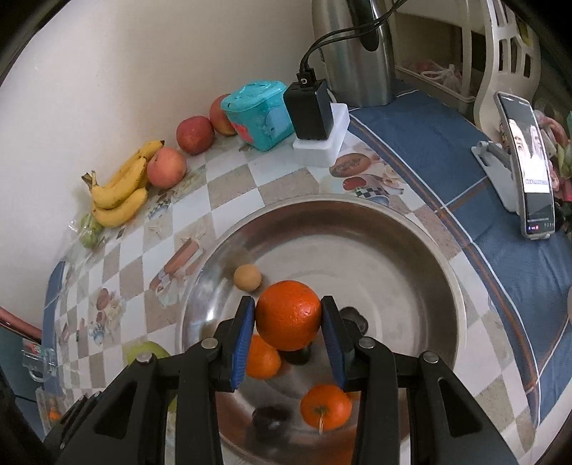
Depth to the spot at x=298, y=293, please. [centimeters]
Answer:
11.1 centimeters
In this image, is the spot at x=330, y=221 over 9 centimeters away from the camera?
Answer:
Yes
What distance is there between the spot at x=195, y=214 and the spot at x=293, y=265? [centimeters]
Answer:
16.3 centimeters
